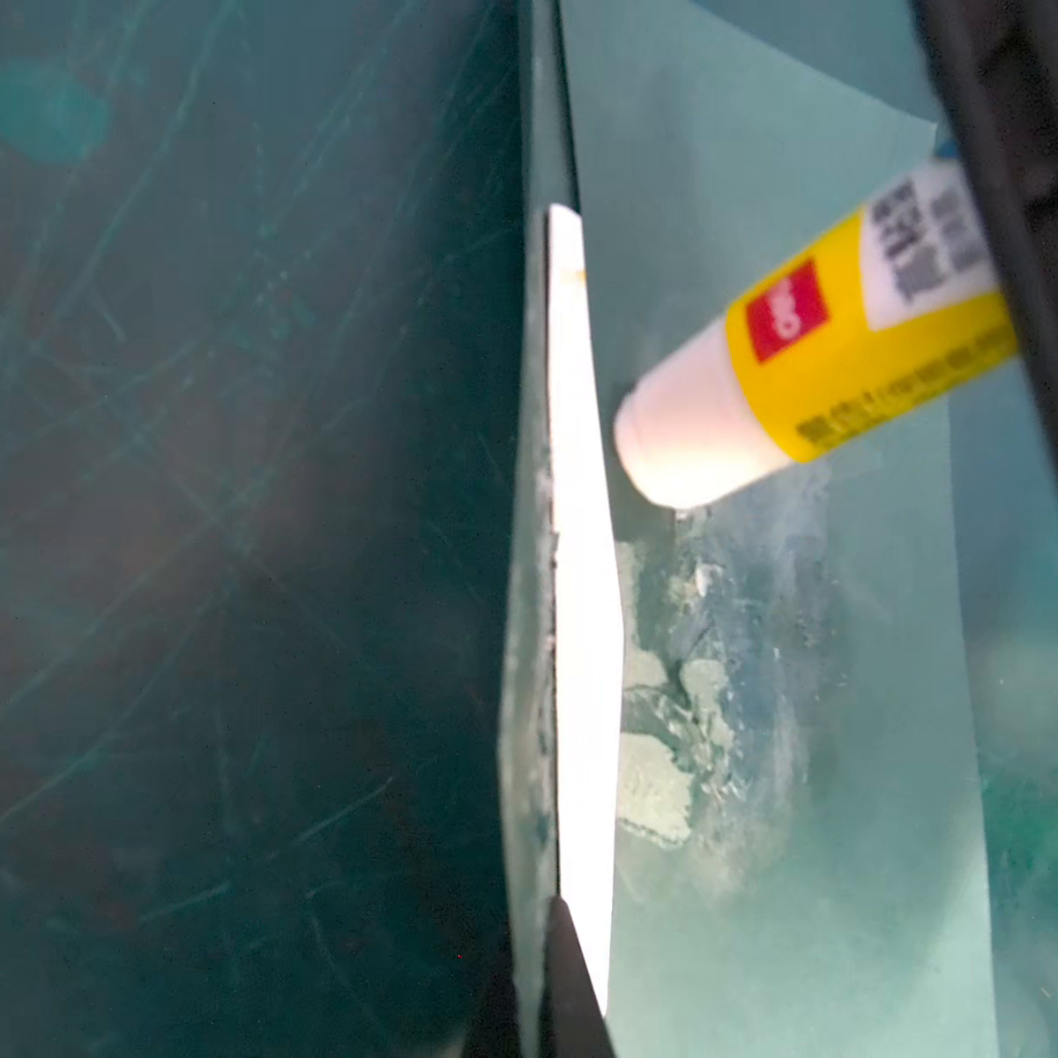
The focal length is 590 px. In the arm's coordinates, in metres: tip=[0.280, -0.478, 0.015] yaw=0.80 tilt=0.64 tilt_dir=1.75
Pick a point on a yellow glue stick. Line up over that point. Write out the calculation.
Yellow glue stick: at (845, 349)
Spot straight below the gripper: (538, 899)
Gap right in the image: about 0.024 m
Gap up in the image: about 0.073 m
Image right, in the arm's axes = (cos(yaw), sin(yaw)) = (cos(0.80), sin(0.80)) = (0.697, 0.717)
Image up, in the arm's axes = (-sin(yaw), cos(yaw)) = (-0.717, 0.697)
Move = gap right * image right + gap up * image up = 0.024 * (0.697, 0.717) + 0.073 * (-0.717, 0.697) = (-0.036, 0.068) m
New position = tip + move = (0.280, -0.478) + (-0.036, 0.068) = (0.244, -0.410) m
Distance to move = sqrt((-0.036)^2 + 0.068^2) = 0.077 m
Lined up before moving (within 0.02 m)? 0.077 >= 0.02, so no
